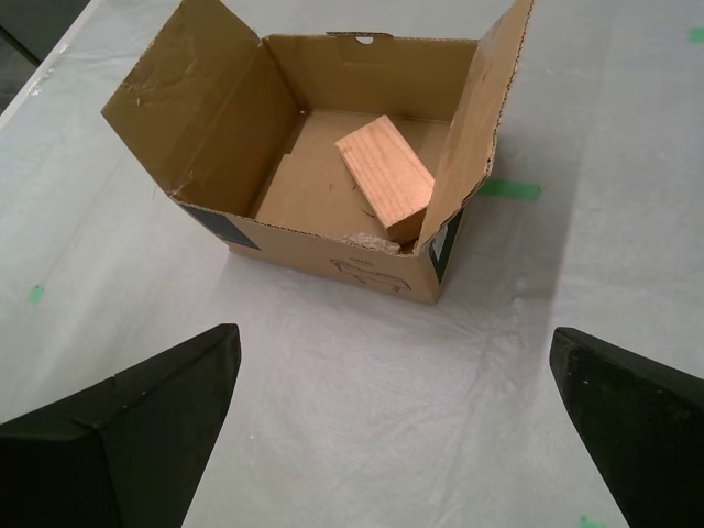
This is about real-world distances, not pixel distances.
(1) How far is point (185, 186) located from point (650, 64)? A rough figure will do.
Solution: approximately 46 cm
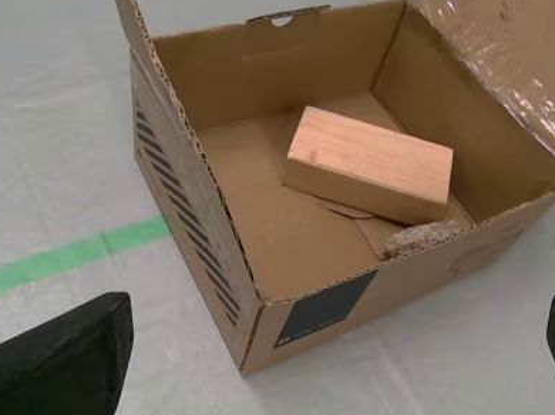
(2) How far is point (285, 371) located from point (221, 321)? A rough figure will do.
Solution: approximately 5 cm
